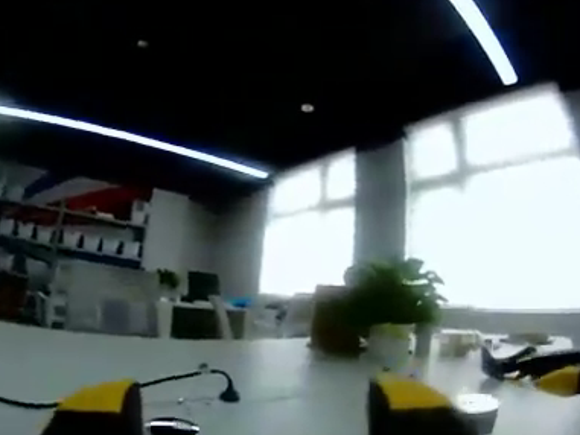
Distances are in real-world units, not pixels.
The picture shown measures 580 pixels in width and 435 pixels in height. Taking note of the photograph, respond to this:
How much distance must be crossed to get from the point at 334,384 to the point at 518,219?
85.46 inches

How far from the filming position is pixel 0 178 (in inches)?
130.97

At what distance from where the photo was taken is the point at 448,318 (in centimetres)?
220.6

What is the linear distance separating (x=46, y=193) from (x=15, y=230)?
76.2 centimetres

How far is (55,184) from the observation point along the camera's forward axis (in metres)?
3.96

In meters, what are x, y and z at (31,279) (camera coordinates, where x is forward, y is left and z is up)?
(2.728, 2.972, -0.658)

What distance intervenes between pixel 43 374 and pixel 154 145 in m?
3.43

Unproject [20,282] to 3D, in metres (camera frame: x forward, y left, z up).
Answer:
(3.286, 3.849, -0.856)

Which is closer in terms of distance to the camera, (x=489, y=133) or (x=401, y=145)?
(x=489, y=133)

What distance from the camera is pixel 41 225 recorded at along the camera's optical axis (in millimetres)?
3657

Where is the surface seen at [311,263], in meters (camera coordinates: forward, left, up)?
(3.744, -0.256, -0.546)

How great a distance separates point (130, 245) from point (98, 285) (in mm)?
3693

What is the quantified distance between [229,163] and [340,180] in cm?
142.3

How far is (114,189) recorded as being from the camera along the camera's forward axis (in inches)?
181.12

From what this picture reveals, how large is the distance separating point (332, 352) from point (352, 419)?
65.7cm

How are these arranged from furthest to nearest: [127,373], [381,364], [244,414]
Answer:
[381,364]
[127,373]
[244,414]

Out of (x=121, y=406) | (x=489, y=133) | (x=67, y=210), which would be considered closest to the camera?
(x=121, y=406)

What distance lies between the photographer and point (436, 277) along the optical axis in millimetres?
980

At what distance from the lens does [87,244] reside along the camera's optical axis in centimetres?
404.0

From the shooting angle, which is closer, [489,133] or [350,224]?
[489,133]

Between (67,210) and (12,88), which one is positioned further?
(67,210)

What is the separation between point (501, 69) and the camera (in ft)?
5.79

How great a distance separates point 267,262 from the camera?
439.9 cm
